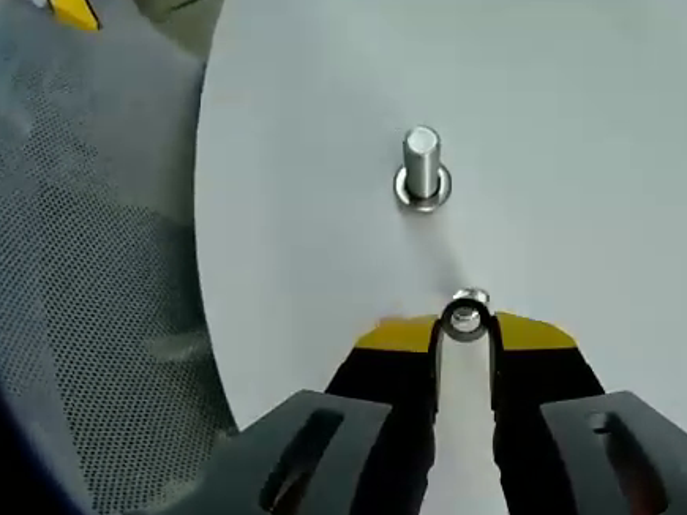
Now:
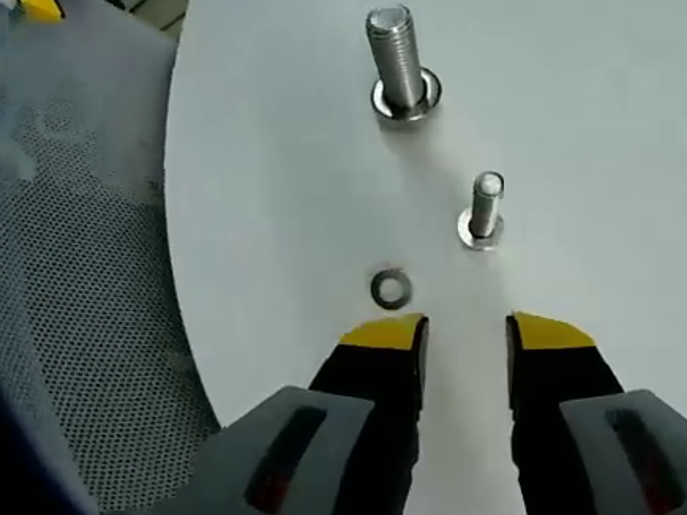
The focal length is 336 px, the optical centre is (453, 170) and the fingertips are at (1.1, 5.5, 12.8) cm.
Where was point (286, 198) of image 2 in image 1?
[312, 253]
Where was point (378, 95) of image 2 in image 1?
[400, 183]
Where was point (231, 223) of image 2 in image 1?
[260, 261]
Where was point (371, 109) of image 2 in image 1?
[392, 191]
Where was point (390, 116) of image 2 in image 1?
[407, 203]
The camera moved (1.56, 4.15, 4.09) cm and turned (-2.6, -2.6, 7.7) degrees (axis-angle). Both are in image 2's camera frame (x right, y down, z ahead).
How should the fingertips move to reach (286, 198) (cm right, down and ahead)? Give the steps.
Match in image 1: (312, 253)
Lens distortion: noticeable, but triangulation still works here
Corrected for the turn = (312, 253) rotated by (2.6, 2.6, -7.7) degrees = (342, 252)
Disparity in x = 342 - 286 = 56 px
Pixels from centre = 342 - 453 = -111 px
Depth = (focal length * move right - pixels from centre * move ahead) / disparity = (336 * 1.56 - (-111) * 4.09) / 56 = (524.16 - (-453.99)) / 56 = 978.15 / 56 = 17.5 cm
Right of the camera ~ -9.6 cm
Down from the camera ~ 1.6 cm
From the fingertips = (right, down, depth) - fingertips = (-9.6, 1.6, 17.5) - (1.1, 5.5, 12.8) = (-10.7, -3.9, 4.7) cm
Between the fingers? no
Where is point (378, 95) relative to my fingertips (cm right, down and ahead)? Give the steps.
Match in image 1: (400, 183)
Lens distortion: small
Corrected for the turn = (400, 183) rotated by (2.6, 2.6, -7.7) degrees = (417, 174)
Disparity in y = 174 - 95 = 79 px
Pixels from centre = 174 - 170 = 4 px
Depth = (focal length * move down - pixels from centre * move ahead) / disparity = (336 * 4.15 - 4 * 4.09) / 79 = (1394.4 - 16.36) / 79 = 1378.04 / 79 = 17.4 cm
Right of the camera ~ -4.0 cm
Down from the camera ~ -4.0 cm
From the fingertips = (right, down, depth) - fingertips = (-4.0, -4.0, 17.4) - (1.1, 5.5, 12.8) = (-5.1, -9.5, 4.6) cm
Between the fingers? no
